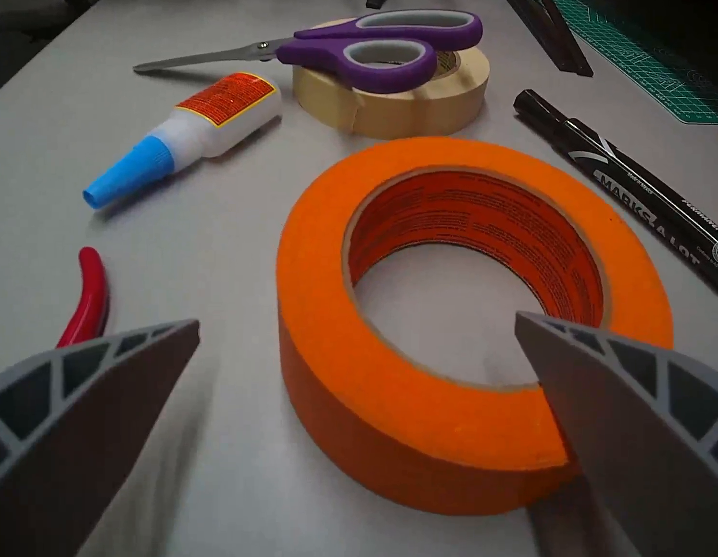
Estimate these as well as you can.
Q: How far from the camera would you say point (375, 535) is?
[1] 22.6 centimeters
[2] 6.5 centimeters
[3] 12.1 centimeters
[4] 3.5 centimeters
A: [3]
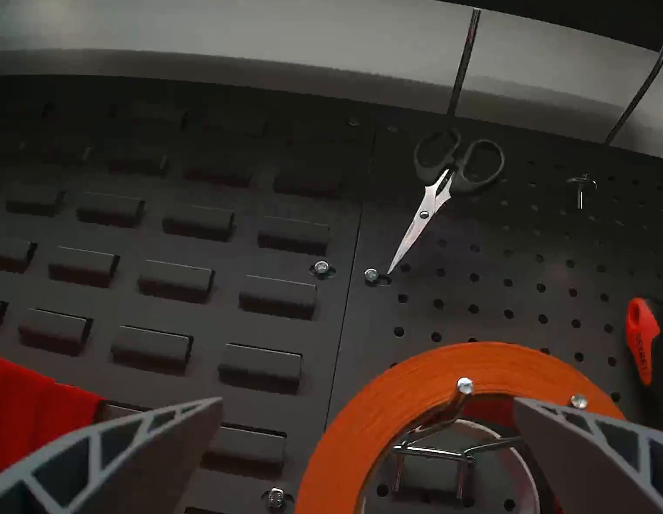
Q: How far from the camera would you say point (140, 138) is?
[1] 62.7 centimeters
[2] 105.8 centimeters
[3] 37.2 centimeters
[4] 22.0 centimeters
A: [3]
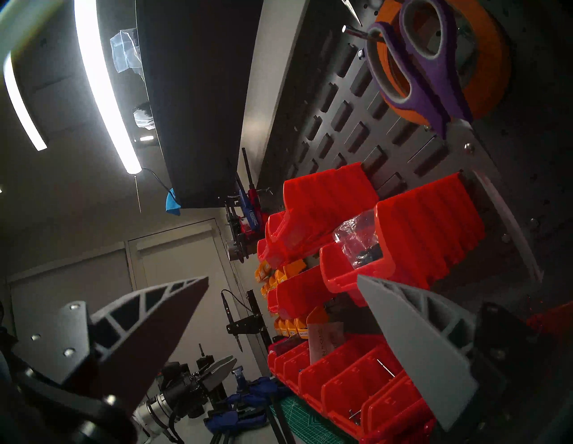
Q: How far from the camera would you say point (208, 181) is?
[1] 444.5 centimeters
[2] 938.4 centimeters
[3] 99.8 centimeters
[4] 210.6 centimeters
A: [3]
